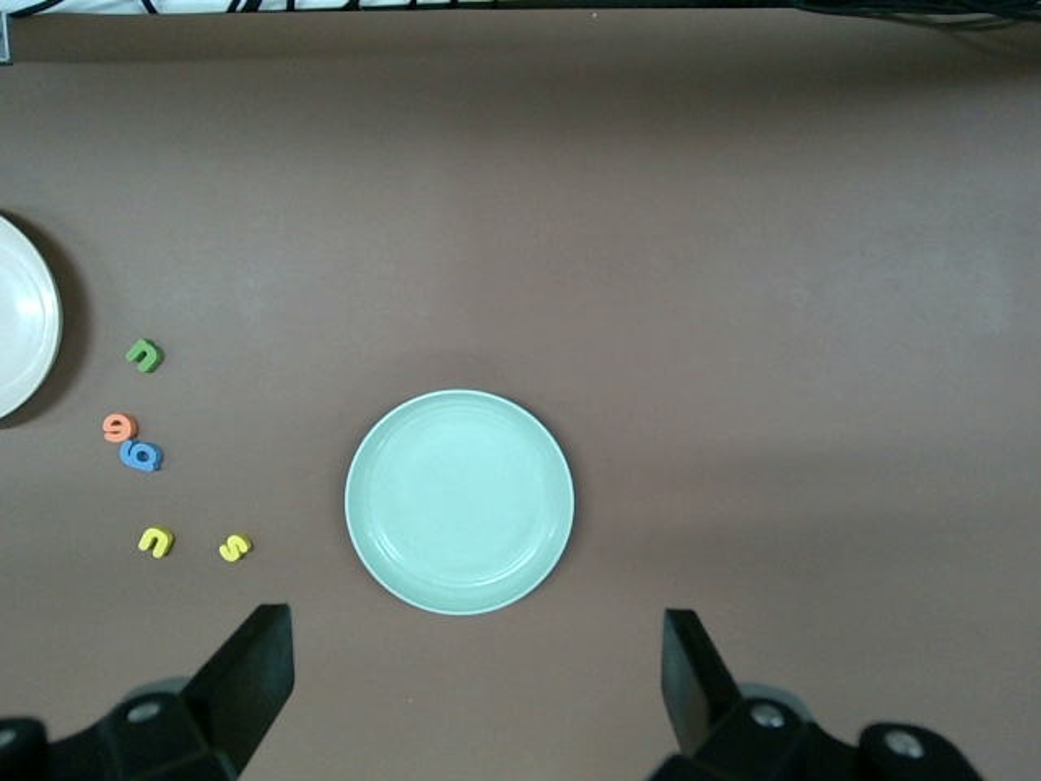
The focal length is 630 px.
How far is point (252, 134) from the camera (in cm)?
55.1
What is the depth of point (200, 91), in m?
0.549
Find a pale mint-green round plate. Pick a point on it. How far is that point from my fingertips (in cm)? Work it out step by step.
Where the fingertips would meet: at (483, 622), depth ≈ 16.4 cm
Pale mint-green round plate: at (461, 492), depth ≈ 56.6 cm
Forward = object depth - fingertip depth = 56.6 - 16.4 = 40.2 cm
Right of the fingertips ≈ -4.6 cm
Down from the fingertips ≈ 2.9 cm
Straight-line distance = sqrt(forward^2 + right^2 + down^2) = sqrt(40.2^2 + (-4.6)^2 + 2.9^2) = 40.6 cm
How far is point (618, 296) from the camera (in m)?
0.561
